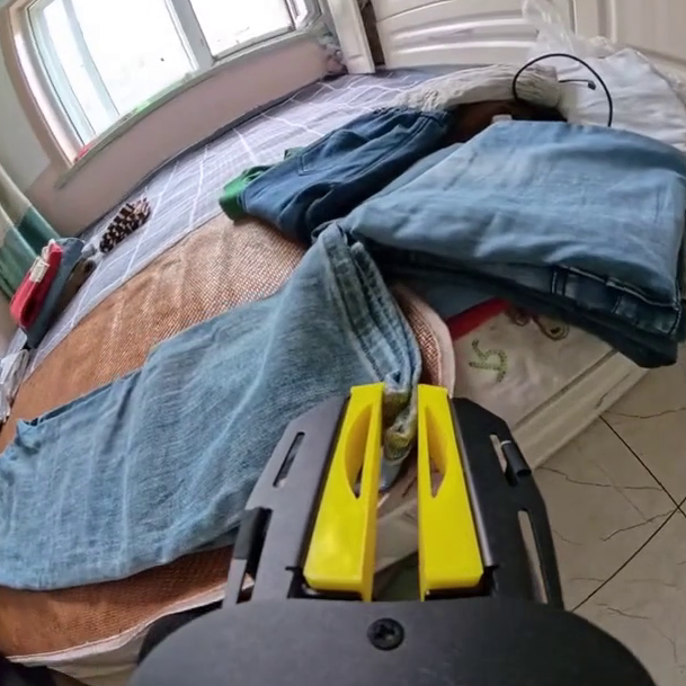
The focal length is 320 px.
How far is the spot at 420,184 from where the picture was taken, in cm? About 46.4 centimetres from the camera.
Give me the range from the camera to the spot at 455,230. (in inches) The spot at 455,230 sits about 13.0 inches away.
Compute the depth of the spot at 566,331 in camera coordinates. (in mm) Approximately 313 millimetres.
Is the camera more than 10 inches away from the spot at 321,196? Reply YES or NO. YES
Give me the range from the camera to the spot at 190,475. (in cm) The spot at 190,475 sits about 33.6 centimetres away.
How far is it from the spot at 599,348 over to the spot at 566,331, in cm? It's about 5.3 centimetres.
